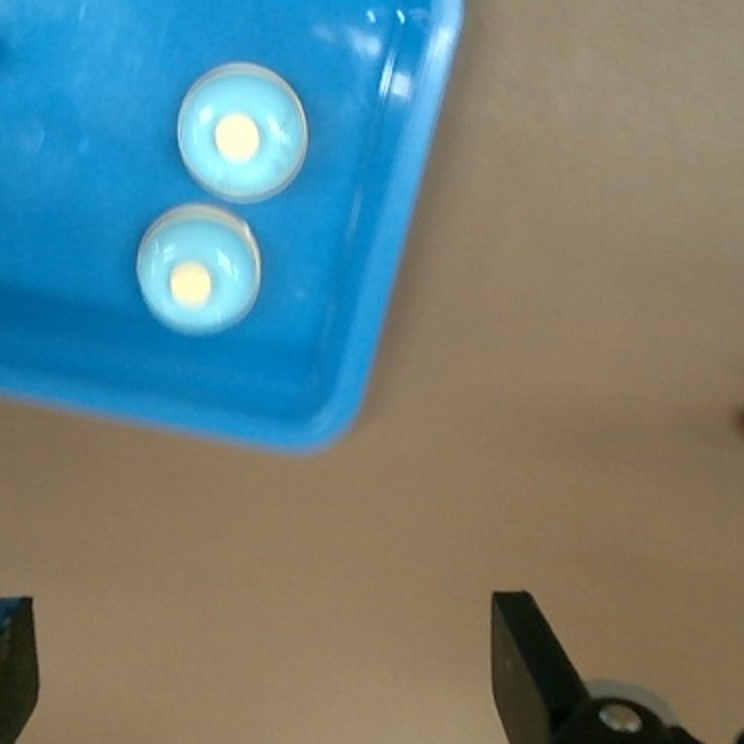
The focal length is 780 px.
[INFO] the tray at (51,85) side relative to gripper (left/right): left
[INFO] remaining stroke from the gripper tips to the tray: 24.4 cm
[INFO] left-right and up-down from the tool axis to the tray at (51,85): 11.9 cm left and 15.4 cm up
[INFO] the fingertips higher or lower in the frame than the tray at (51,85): lower
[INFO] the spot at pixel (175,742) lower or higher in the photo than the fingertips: lower
